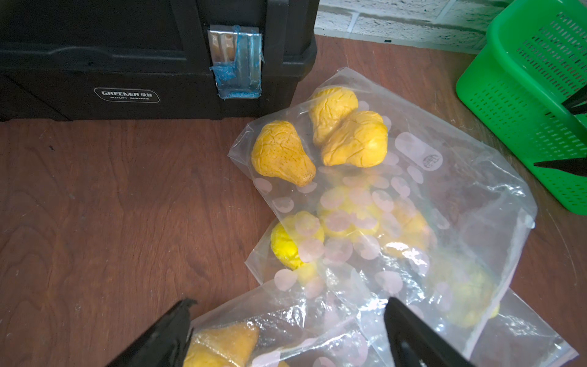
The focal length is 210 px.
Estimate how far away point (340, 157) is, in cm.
26.1
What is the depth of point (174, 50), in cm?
18.4
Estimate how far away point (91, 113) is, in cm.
25.3
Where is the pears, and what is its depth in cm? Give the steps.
Location: (282, 152)
Edge pixels: (263, 127), (292, 183)
Size in pixels = sqrt((292 - 263)^2 + (183 - 127)^2) = 63 px
True size ≈ 7.2 cm
Depth = focal length * true size / size in pixels = 210 * 7.2 / 63 = 24.0 cm
